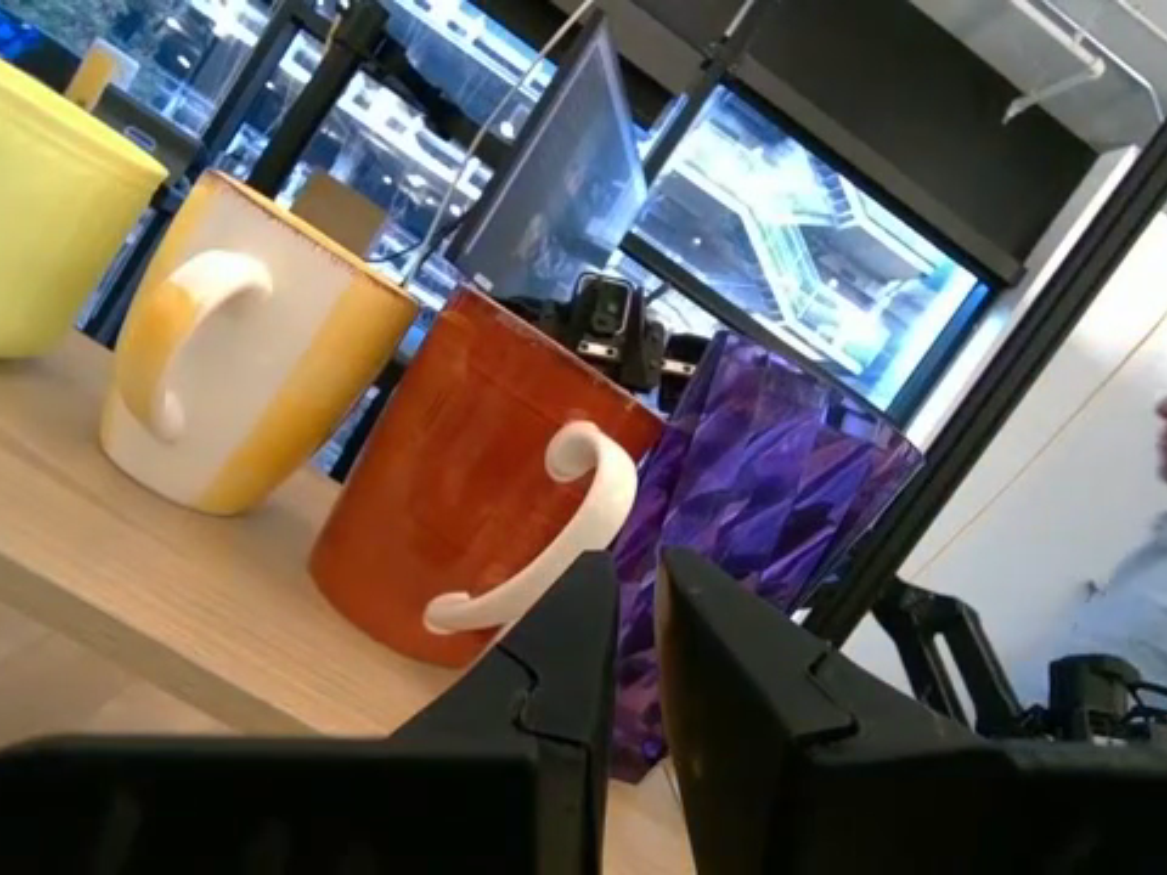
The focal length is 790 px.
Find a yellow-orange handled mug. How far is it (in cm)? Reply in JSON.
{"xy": [266, 326], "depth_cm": 25.0}
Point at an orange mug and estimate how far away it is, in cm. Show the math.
Pixel: (465, 518)
Endpoints: (399, 649), (568, 353)
Size in pixels = sqrt((568 - 399)^2 + (649 - 353)^2) = 341 px
Actual size ≈ 11.9 cm
Distance from the camera = focal length * actual size / size in pixels = 790 * 11.9 / 341 = 27.6 cm
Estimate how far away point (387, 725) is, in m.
0.231
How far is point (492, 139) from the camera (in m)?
1.290
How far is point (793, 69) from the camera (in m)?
3.400
